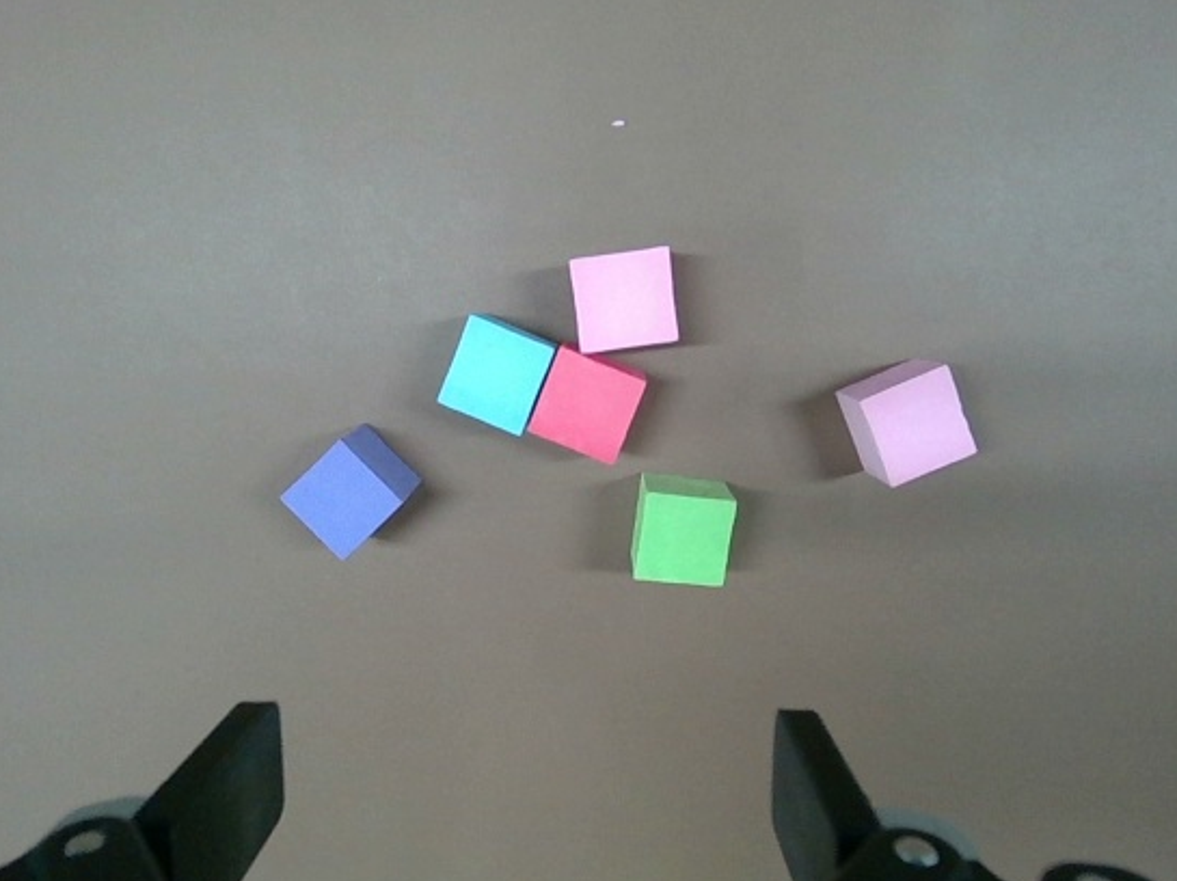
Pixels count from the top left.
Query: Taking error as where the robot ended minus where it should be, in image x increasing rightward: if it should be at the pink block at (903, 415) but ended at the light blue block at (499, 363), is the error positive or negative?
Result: negative
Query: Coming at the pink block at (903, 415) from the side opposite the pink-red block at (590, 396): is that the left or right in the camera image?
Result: right
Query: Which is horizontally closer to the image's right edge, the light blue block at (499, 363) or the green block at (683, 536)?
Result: the green block
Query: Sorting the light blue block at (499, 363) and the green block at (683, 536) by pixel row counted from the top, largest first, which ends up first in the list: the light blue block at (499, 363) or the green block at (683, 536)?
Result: the green block
